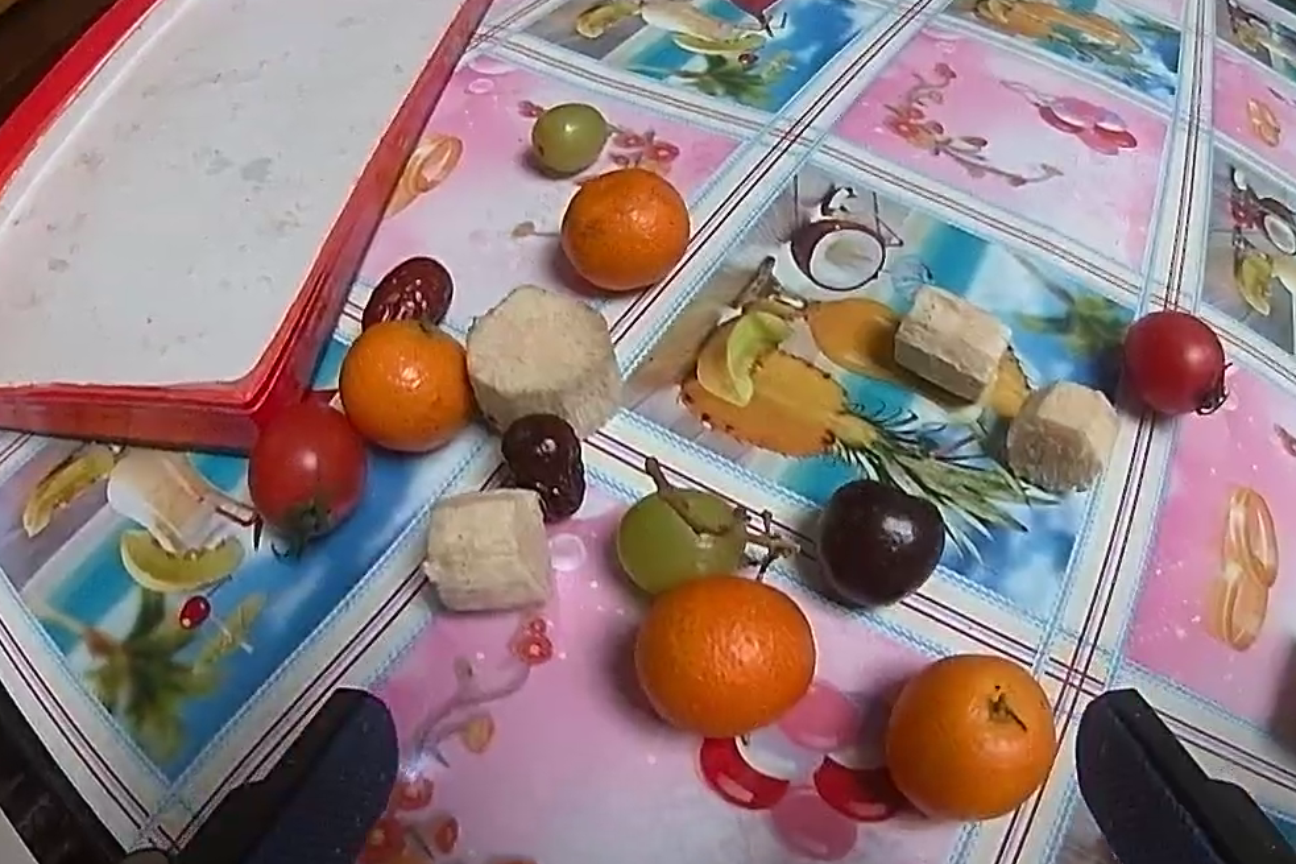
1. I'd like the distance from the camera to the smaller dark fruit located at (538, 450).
It's about 17.3 centimeters away.
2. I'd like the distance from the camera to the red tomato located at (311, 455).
It's about 16.5 centimeters away.
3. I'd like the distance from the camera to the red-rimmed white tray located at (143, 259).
It's about 21.7 centimeters away.
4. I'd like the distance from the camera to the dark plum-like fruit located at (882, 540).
It's about 16.9 centimeters away.
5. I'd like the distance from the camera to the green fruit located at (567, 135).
It's about 24.4 centimeters away.
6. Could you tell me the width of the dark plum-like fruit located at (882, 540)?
About 2.6 centimeters.
